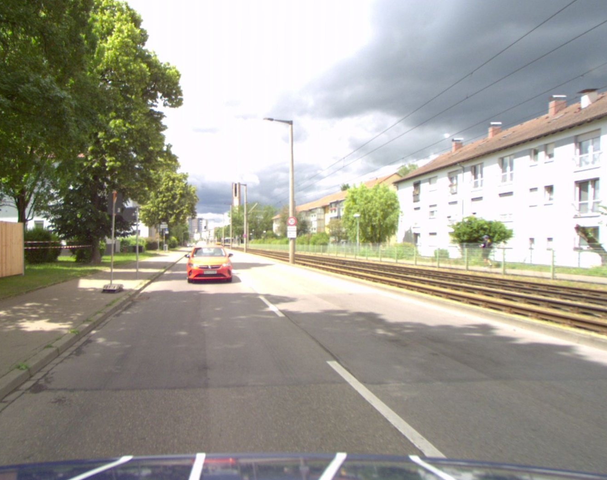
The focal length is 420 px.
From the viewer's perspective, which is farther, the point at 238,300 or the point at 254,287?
the point at 254,287

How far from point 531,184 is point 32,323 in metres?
33.4

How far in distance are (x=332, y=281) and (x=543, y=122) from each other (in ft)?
91.5

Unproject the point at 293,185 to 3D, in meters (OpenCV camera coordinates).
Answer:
(-1.05, -3.60, 28.47)

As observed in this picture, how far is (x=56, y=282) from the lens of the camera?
1278cm

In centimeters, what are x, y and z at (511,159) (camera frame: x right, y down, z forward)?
(1445, -591, 3562)

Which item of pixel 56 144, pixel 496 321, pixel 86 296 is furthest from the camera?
pixel 86 296

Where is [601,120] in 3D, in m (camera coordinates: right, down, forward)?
(15.80, -6.61, 28.26)

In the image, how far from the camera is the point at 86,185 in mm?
23241

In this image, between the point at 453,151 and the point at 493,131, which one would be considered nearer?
the point at 493,131

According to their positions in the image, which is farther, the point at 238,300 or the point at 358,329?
the point at 238,300

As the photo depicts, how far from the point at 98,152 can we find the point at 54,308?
14.4m

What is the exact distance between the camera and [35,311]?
8325mm

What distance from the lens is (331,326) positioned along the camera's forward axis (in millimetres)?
8433

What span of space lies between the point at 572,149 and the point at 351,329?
27.3 meters

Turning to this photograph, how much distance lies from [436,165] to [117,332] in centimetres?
4502

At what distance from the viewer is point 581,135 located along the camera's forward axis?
2976 centimetres

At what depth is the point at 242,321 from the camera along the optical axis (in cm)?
876

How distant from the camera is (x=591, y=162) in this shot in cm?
2898

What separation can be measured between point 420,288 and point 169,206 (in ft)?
180

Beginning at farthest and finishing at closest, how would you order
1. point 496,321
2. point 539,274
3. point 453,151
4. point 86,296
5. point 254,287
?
point 453,151
point 539,274
point 254,287
point 86,296
point 496,321

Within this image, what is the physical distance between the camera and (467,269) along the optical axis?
75.3 feet

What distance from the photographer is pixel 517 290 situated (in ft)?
50.2
